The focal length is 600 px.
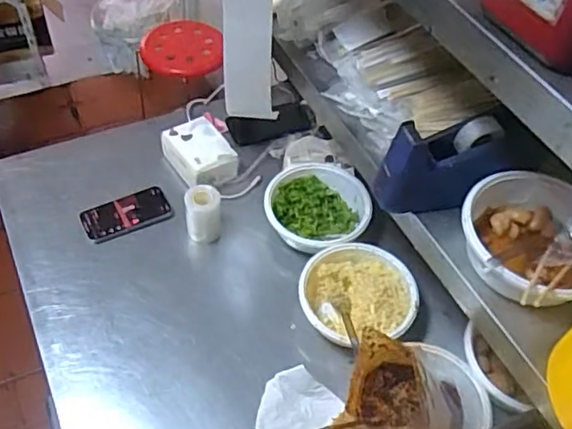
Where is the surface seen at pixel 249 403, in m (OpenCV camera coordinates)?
(-0.051, 0.262, 0.809)

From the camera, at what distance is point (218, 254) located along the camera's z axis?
0.990 meters

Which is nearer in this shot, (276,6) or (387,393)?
(387,393)

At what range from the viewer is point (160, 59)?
2019 mm

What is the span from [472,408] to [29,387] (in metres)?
1.305

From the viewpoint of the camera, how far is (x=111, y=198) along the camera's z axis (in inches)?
41.33

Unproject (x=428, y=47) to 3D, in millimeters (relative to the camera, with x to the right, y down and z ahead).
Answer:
(205, -239, 889)

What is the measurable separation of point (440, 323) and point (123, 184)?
0.588 meters

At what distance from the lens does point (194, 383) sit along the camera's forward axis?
83.1 cm

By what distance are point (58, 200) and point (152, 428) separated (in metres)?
0.459

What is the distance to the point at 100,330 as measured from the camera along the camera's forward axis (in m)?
0.869

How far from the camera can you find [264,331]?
2.934ft

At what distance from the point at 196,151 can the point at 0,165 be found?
0.361 m

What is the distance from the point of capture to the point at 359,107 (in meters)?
0.853

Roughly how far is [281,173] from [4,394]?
1152 millimetres

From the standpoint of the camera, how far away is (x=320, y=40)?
36.12 inches

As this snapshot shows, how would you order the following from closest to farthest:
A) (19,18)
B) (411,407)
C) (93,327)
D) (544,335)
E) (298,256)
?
1. (544,335)
2. (411,407)
3. (93,327)
4. (298,256)
5. (19,18)

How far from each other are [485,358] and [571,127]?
43.7cm

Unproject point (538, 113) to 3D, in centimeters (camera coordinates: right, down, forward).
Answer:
(21.5, -8.5, 52.5)

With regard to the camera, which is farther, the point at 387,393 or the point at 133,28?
the point at 133,28

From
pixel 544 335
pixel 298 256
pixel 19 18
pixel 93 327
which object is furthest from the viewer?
pixel 19 18

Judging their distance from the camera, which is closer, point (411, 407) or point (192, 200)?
point (411, 407)

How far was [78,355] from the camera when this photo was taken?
0.837 meters
